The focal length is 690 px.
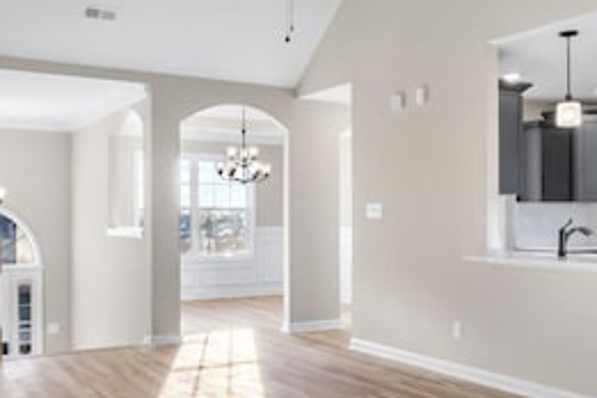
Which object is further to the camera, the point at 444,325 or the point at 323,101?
the point at 323,101

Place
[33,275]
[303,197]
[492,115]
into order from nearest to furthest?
[492,115], [303,197], [33,275]

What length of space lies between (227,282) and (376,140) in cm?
574

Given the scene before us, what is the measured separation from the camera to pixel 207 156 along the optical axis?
38.1ft

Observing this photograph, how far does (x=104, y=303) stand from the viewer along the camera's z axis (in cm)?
945

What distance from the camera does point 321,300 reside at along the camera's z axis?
803cm

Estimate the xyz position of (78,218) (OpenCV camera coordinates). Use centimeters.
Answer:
(-339, 30, 1076)

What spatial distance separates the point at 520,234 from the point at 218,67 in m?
4.57

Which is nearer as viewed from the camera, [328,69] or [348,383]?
[348,383]

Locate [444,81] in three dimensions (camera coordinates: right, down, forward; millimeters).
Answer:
(1205, -967, 5675)

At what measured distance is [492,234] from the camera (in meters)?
5.32

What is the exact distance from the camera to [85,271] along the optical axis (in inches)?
408

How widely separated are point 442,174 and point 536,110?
3575 millimetres

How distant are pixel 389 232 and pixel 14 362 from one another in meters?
3.58

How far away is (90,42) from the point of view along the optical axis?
6.52 metres

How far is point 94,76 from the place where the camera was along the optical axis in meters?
6.90

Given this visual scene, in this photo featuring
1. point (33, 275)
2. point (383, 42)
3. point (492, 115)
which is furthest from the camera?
point (33, 275)

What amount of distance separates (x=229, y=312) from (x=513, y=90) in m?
5.19

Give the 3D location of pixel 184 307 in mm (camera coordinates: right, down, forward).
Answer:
(-1656, 1580, 10081)

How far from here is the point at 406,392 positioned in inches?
200

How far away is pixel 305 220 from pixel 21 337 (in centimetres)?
575

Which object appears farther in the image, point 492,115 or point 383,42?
point 383,42

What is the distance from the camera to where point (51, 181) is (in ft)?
36.0
